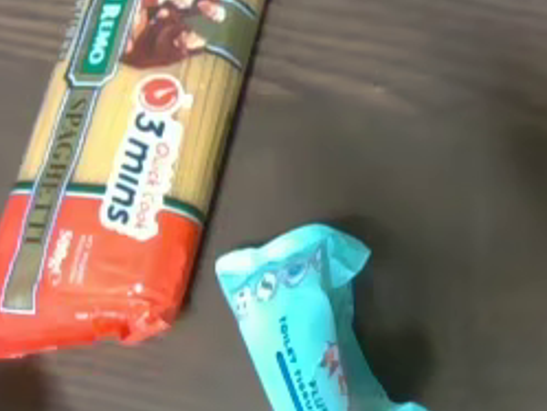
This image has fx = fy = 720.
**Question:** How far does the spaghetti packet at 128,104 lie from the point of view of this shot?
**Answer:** 342 millimetres

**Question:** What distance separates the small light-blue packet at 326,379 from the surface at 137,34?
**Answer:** 189 millimetres

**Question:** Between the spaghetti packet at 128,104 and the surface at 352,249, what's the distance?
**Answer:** 128 millimetres

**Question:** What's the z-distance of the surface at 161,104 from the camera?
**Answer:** 338 millimetres

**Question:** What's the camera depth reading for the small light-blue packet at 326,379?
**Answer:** 250 millimetres

